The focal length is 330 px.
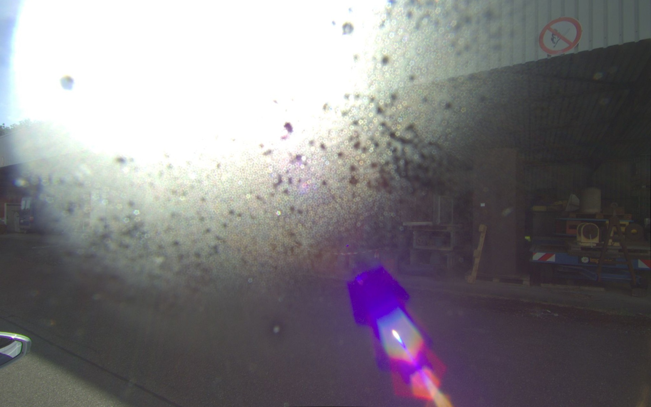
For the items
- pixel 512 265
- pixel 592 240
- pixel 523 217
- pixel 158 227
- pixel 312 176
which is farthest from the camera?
pixel 312 176

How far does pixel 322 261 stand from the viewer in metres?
9.14

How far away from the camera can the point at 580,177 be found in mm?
16727

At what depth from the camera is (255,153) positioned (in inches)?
783

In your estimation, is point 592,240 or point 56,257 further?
point 56,257

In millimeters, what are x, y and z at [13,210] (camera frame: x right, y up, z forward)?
(-21151, -41, 22554)

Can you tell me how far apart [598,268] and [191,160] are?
22410 millimetres

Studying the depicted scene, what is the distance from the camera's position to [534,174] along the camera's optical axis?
17.7 metres

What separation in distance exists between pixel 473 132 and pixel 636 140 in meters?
6.36

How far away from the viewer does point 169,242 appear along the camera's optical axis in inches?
445

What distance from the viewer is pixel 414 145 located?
16.2 metres

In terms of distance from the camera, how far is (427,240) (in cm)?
778

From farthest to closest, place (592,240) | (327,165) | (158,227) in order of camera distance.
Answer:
1. (327,165)
2. (158,227)
3. (592,240)

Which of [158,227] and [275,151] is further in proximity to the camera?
[275,151]

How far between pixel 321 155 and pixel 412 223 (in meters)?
12.4

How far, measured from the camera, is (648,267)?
5482 mm

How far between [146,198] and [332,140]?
29.5 ft

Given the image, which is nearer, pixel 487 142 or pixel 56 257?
pixel 56 257

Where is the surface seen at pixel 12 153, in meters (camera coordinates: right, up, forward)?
(-17.53, 3.02, 18.63)

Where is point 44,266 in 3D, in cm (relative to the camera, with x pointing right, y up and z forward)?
(-738, -143, 875)

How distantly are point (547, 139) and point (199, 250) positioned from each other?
14.6 metres

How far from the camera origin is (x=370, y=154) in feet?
60.5

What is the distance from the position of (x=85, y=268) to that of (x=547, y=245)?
37.4 feet
